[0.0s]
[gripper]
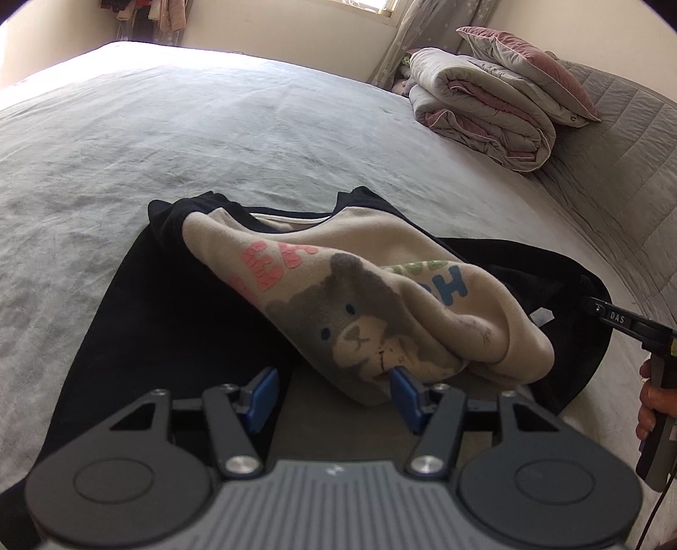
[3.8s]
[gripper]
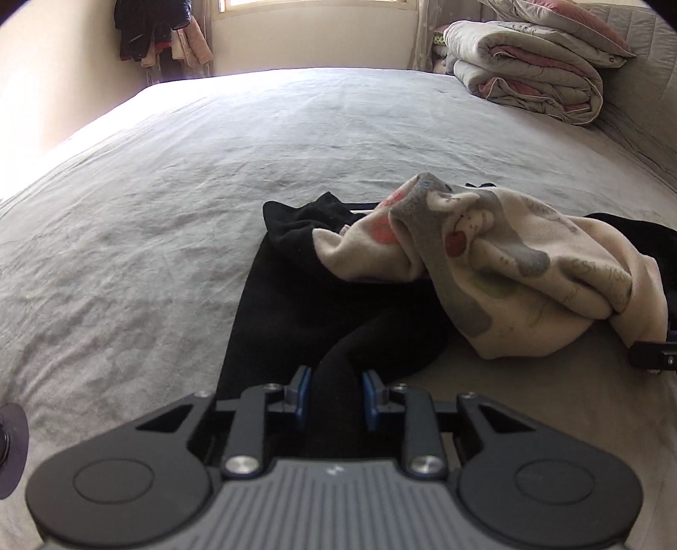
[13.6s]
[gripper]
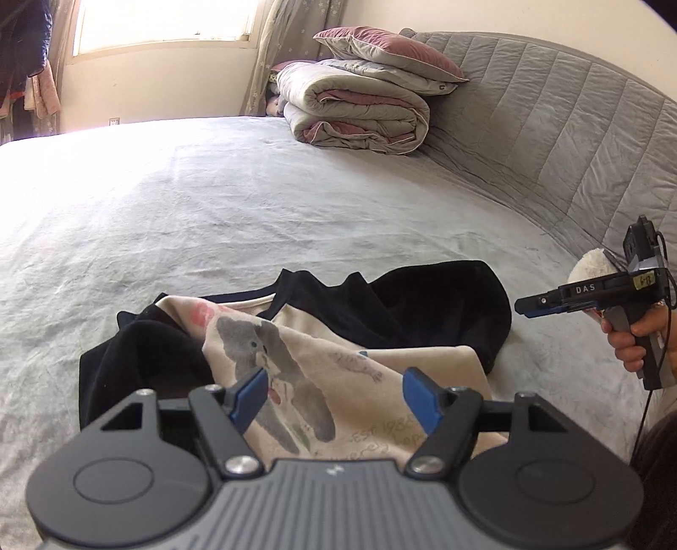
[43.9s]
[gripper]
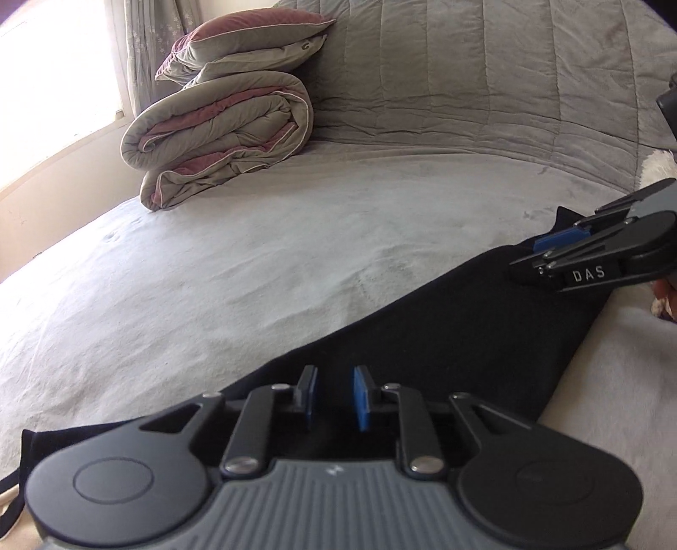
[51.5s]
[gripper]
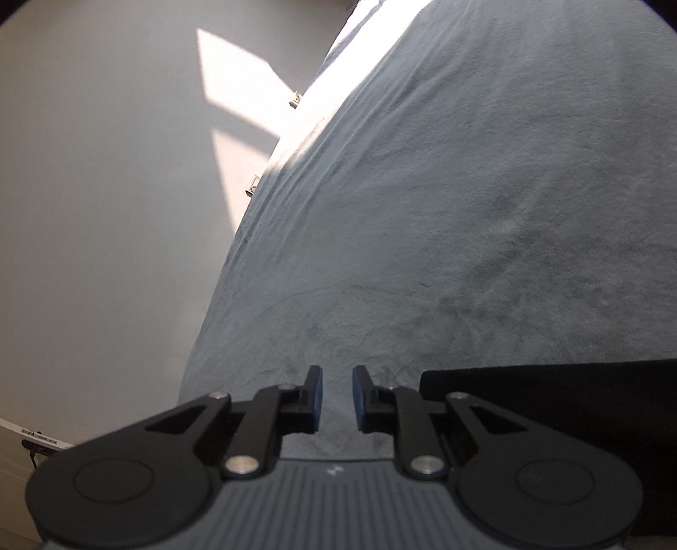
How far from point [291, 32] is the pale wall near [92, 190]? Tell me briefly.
124.3 centimeters
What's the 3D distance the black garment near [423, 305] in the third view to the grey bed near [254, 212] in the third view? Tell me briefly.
They're about 33.0 centimeters apart.
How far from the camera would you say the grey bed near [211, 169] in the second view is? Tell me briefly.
Its depth is about 36.3 centimeters.
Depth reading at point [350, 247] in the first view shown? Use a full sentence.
Point [350, 247] in the first view shown sits about 24.4 centimeters away.
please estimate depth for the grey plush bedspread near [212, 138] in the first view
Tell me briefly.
Looks like 38.1 centimeters.
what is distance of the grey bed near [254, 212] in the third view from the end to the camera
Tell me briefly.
Looks like 52.8 centimeters.
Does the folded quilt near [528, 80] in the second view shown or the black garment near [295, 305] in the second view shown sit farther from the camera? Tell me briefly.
Probably the folded quilt.
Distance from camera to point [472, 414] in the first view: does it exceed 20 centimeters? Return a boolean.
False
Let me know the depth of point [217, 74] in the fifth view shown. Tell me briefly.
Close to 109.2 centimeters.
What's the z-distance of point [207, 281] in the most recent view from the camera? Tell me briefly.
Maybe 128.7 centimeters.
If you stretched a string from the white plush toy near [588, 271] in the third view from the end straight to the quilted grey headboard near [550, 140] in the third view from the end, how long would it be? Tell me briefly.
About 49.3 centimeters apart.
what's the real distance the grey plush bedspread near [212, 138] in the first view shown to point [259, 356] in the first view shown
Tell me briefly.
It's about 34.7 centimeters.
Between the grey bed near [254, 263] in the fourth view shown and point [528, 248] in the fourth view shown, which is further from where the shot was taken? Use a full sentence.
The grey bed near [254, 263] in the fourth view shown is deeper.
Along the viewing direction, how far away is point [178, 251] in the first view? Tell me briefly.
Approximately 19.8 centimeters.
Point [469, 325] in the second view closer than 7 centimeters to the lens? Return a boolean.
False
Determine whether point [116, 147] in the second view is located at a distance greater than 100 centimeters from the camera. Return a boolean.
False
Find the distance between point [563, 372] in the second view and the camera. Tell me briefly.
Somewhere near 16.4 centimeters.
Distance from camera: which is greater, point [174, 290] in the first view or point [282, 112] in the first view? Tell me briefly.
My answer is point [282, 112] in the first view.
